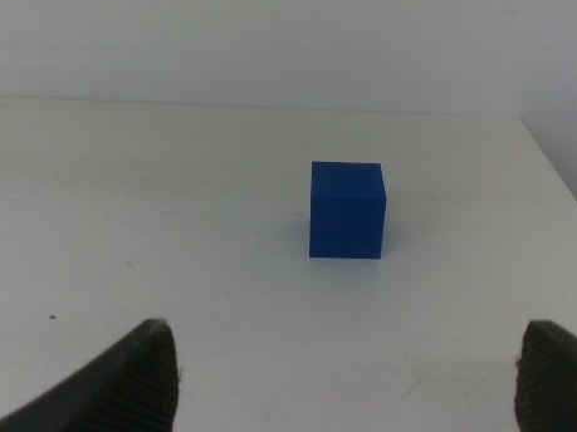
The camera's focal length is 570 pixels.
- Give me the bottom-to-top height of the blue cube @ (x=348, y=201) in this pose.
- approx. 5.3 cm
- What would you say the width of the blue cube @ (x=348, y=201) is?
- approx. 4.9 cm
